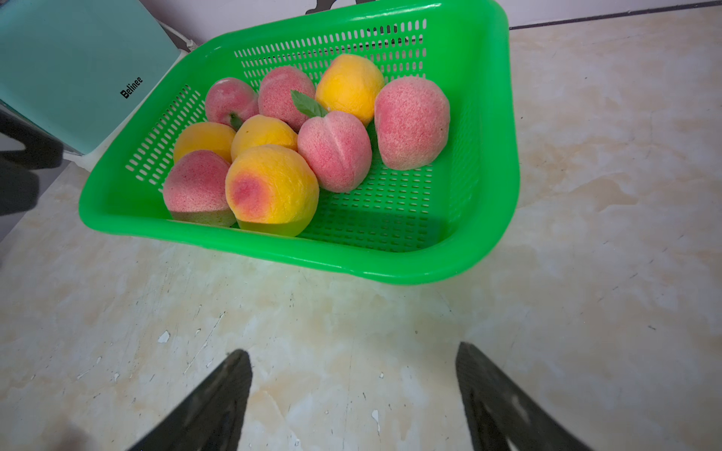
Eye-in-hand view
Am I, at my fingertips, closer than 43 cm to the pink peach at pixel x=334, y=143?
A) No B) Yes
Answer: B
side-to-side offset of the green basket at pixel x=419, y=223 from fingertips
A) 6.2 cm right B) 6.2 cm left
Answer: A
If we only count the gripper's forward direction, how far is the green basket at pixel x=419, y=223 from the fingertips?
A) 76.6 cm B) 26.3 cm C) 44.9 cm D) 15.4 cm
Answer: D
